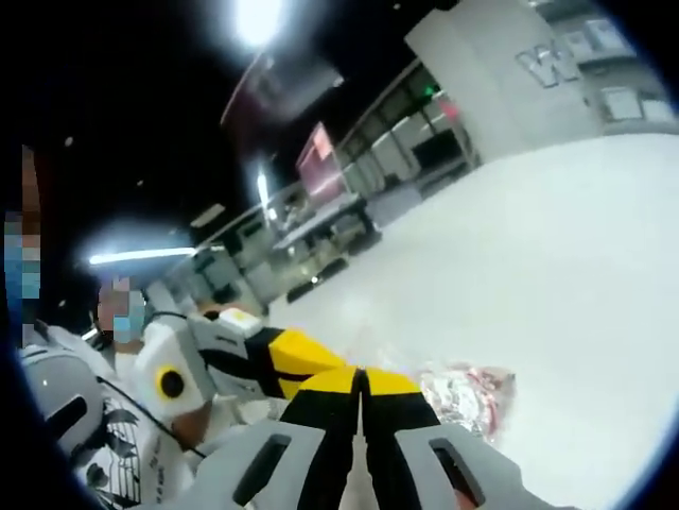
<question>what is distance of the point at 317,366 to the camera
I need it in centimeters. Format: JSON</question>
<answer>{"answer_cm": 13.3}</answer>
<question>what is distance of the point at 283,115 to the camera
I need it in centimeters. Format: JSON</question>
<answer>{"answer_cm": 57.8}</answer>
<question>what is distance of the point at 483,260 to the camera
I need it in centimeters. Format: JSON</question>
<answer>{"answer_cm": 24.8}</answer>
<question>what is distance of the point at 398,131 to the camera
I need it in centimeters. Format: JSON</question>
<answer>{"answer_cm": 360.4}</answer>
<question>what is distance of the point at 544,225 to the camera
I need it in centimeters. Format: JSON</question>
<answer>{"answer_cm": 22.1}</answer>
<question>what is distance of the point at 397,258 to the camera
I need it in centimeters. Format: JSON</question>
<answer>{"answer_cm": 41.5}</answer>
